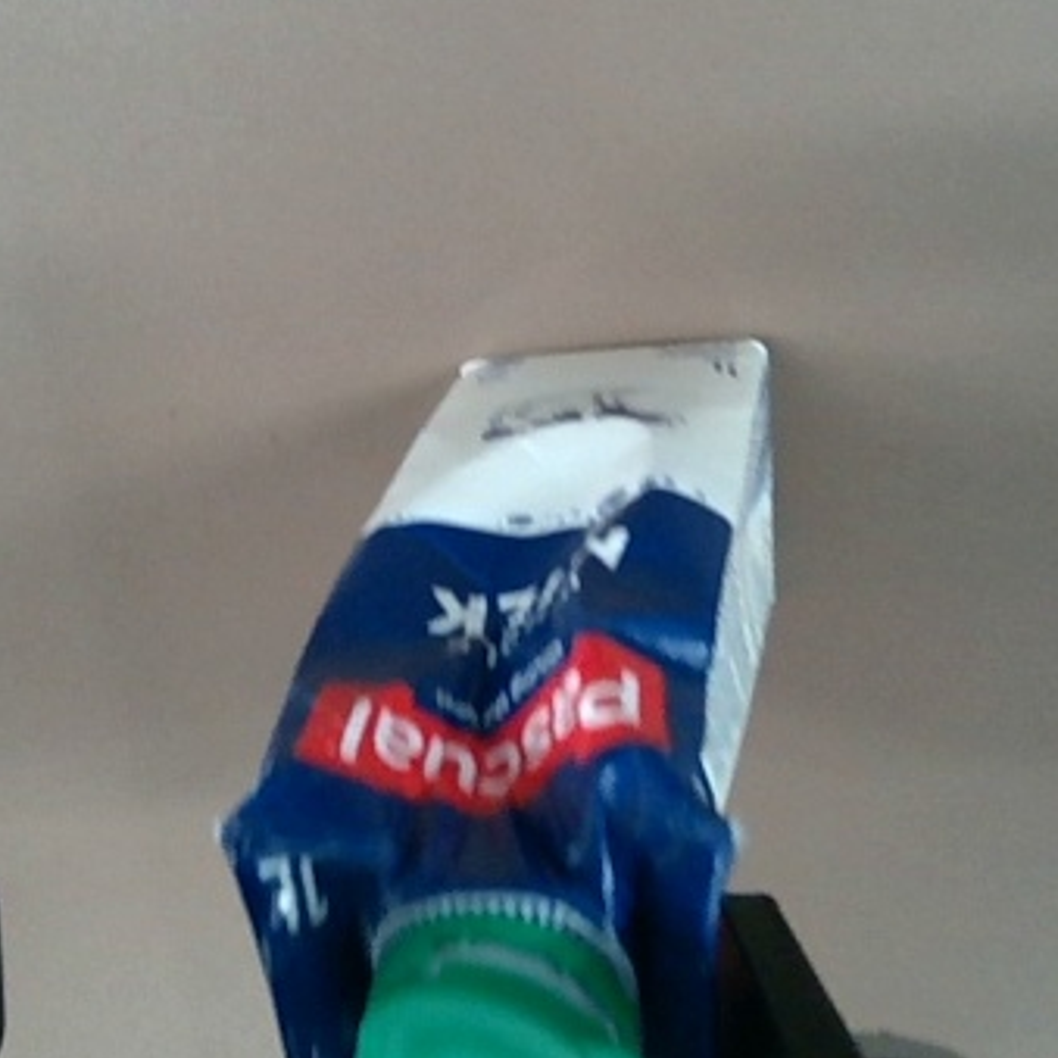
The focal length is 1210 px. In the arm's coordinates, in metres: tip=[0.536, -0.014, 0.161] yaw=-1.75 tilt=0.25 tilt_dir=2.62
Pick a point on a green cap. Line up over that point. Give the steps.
Green cap: pixel (497, 1040)
Spot straight below the gripper: (368, 921)
Offset right in the picture ≈ 0.019 m
Offset up in the picture ≈ 0.014 m (measured parallel to the ground, though from here the point appears below the landing spot)
Picture right, in the arm's axes = (cos(yaw), sin(yaw)) = (cos(-1.75), sin(-1.75)) = (-0.178, -0.984)
Picture up, in the arm's axes = (-sin(yaw), cos(yaw)) = (0.984, -0.178)
Move = offset right · picture right + offset up · picture up = 0.019 · (-0.178, -0.984) + 0.014 · (0.984, -0.178) = (0.010, -0.021) m
New position = tip + move = (0.536, -0.014) + (0.010, -0.021) = (0.546, -0.035) m
Distance to move = √(0.010² + (-0.021)²) = 0.023 m
Lined up before moving (within 0.02 m)? 0.023 ≥ 0.02, so no
